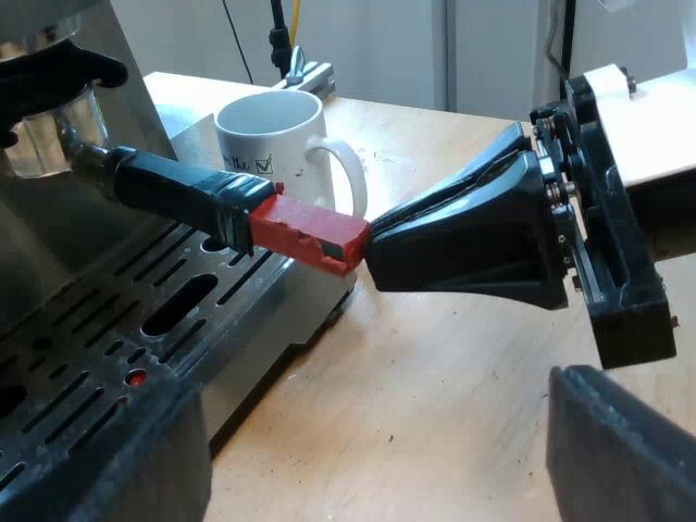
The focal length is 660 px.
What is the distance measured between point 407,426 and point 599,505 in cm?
26.9

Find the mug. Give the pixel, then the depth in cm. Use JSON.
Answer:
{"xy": [273, 136], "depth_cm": 45.6}

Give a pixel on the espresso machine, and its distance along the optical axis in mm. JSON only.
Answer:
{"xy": [64, 250], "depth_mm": 394}

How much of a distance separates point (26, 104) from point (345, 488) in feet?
0.759

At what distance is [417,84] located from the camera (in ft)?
4.311

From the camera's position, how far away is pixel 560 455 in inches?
4.45

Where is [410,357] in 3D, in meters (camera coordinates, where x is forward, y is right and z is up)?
(0.404, 0.033, -0.049)

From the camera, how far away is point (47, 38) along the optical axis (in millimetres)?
277

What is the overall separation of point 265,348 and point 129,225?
5.47 inches

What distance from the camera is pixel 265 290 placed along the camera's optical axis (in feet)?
1.237

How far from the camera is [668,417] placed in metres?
0.352

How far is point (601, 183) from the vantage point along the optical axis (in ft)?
0.662

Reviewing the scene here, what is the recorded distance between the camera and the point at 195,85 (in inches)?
31.69

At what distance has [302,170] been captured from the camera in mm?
480

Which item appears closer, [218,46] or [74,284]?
[74,284]

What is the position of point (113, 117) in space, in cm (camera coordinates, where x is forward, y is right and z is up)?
(41.2, -15.1, 9.9)

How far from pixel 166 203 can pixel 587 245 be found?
183 mm

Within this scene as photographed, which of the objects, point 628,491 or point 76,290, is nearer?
point 628,491

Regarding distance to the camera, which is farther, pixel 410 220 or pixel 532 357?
pixel 532 357
